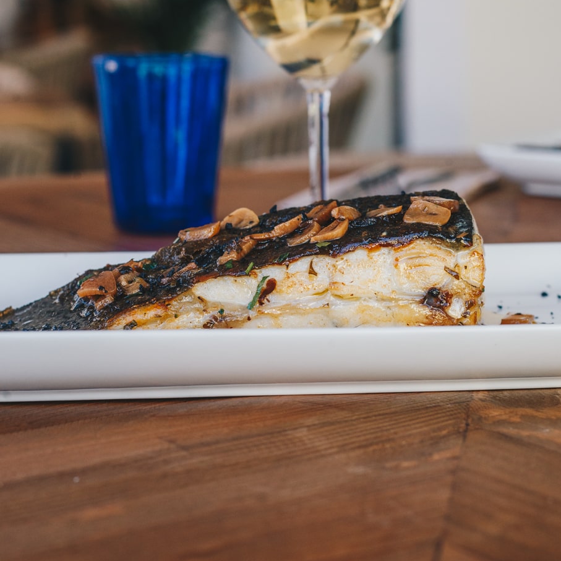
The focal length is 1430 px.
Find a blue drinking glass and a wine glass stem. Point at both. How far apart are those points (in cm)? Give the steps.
Blue drinking glass: at (161, 137), depth: about 79.2 cm
Wine glass stem: at (318, 138), depth: about 74.7 cm
Difference in the image plane: about 8.7 cm
Depth difference = 79.2 - 74.7 = 4.5 cm
Total distance = sqrt(difference in the image plane^2 + depth difference^2) = sqrt(8.7^2 + 4.5^2) = 9.8 cm
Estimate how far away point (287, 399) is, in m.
0.554
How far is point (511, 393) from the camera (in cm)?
55.8
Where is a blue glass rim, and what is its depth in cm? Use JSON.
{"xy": [156, 57], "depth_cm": 78.9}
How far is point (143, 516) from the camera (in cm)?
48.7
